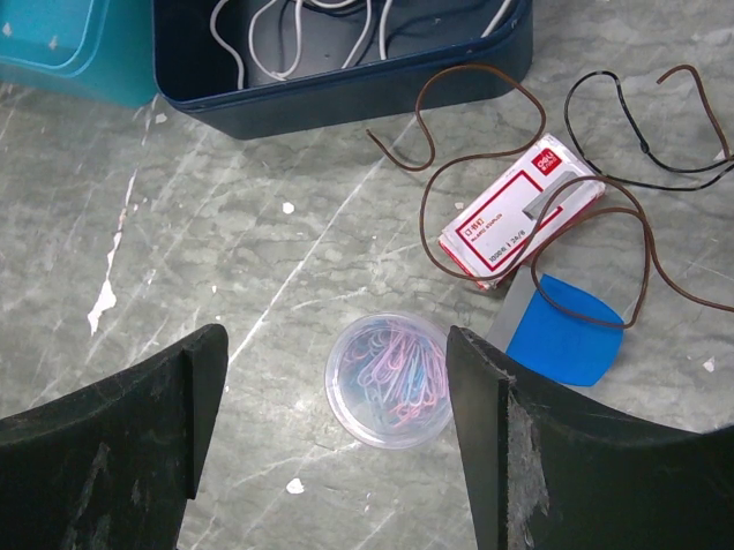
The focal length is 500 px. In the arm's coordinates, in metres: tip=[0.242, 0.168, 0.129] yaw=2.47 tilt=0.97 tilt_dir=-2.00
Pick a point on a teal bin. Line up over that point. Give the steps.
Teal bin: pixel (55, 35)
Spot straight below the gripper: (398, 326)
Offset right in the picture ≈ -0.261 m
Offset up in the picture ≈ 0.201 m
Picture right, in the arm's axes = (cos(yaw), sin(yaw)) = (cos(2.47), sin(2.47)) = (-0.783, 0.622)
Picture up, in the arm's axes = (-sin(yaw), cos(yaw)) = (-0.622, -0.783)
Move = offset right * picture right + offset up * picture up = -0.261 * (-0.783, 0.622) + 0.201 * (-0.622, -0.783) = (0.079, -0.320) m
Goal = tip + move = (0.242, 0.168) + (0.079, -0.320) = (0.321, -0.152) m
Distance to move = sqrt(0.079^2 + (-0.320)^2) = 0.330 m
Lined up to begin with (within 0.02 m)? 0.330 >= 0.02, so no
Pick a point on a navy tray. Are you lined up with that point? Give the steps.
Navy tray: pixel (330, 95)
Spot straight below the gripper: (398, 326)
Offset right in the picture ≈ -0.034 m
Offset up in the picture ≈ 0.108 m
Picture right, in the arm's axes = (cos(yaw), sin(yaw)) = (cos(2.47), sin(2.47)) = (-0.783, 0.622)
Picture up, in the arm's axes = (-sin(yaw), cos(yaw)) = (-0.622, -0.783)
Move = offset right * picture right + offset up * picture up = -0.034 * (-0.783, 0.622) + 0.108 * (-0.622, -0.783) = (-0.041, -0.106) m
Goal = tip + move = (0.242, 0.168) + (-0.041, -0.106) = (0.201, 0.062) m
Distance to move = sqrt((-0.041)^2 + (-0.106)^2) = 0.114 m
Lined up (within 0.02 m)? 0.114 >= 0.02, so no
